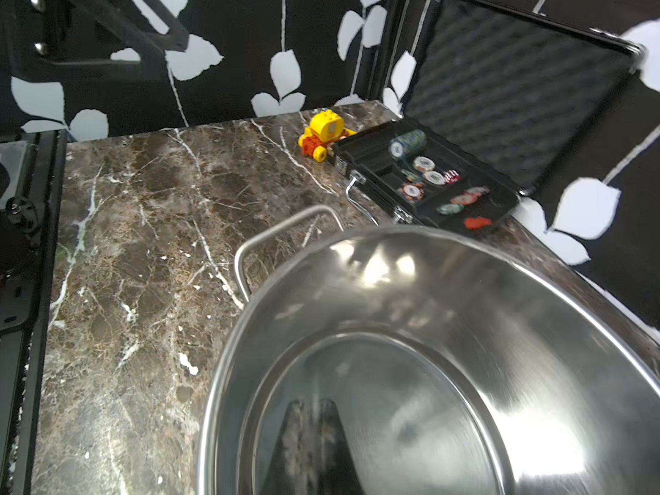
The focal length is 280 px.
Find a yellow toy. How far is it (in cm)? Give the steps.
Position in the image: (326, 129)
Endpoints: (302, 152), (341, 118)
Size in the image = √((341 - 302)² + (152 - 118)²) = 52 px
Physical size ≈ 9.5 cm
Depth = focal length × physical size / size in the image = 280 × 9.5 / 52 = 51.2 cm
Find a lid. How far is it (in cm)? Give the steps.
Position in the image: (518, 76)
Endpoints: (419, 68), (588, 120)
Size in the image = √((588 - 419)² + (120 - 68)²) = 177 px
Physical size ≈ 28.3 cm
Depth = focal length × physical size / size in the image = 280 × 28.3 / 177 = 44.8 cm
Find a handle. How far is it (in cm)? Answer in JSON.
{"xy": [358, 178], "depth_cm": 49.3}
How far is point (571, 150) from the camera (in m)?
0.44
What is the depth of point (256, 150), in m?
0.57
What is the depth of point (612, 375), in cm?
18.5
